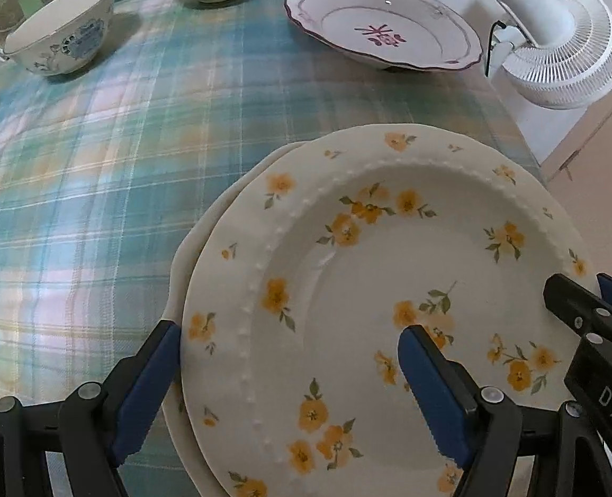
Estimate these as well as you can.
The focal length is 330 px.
Is the spot at (288, 310) at less than 30 cm from the camera? (Y/N) Y
For the log: distance between the spot at (64, 18) and the spot at (458, 183)? Use a full sentence. The straight-line distance between the spot at (64, 18) and the spot at (458, 183) is 39.5 cm.
What's the range from the camera to the spot at (64, 18)? Use a full sentence. The camera is separated from the spot at (64, 18) by 20.6 cm.
Estimate how far from the lens the spot at (378, 209) is. Use a full sentence. Looking through the camera, the spot at (378, 209) is about 13.3 cm away.
What's the z-distance of the spot at (458, 183) from the camera? Use a full sentence. The spot at (458, 183) sits 13.0 cm from the camera.
Quick one: depth of the spot at (545, 295)? Use a full sentence. The camera is separated from the spot at (545, 295) by 12.3 cm.
How much distance lies between the spot at (288, 310) and the spot at (545, 295), point to point? Use a full sentence. Going straight from the spot at (288, 310) to the spot at (545, 295) covers 12.0 cm.
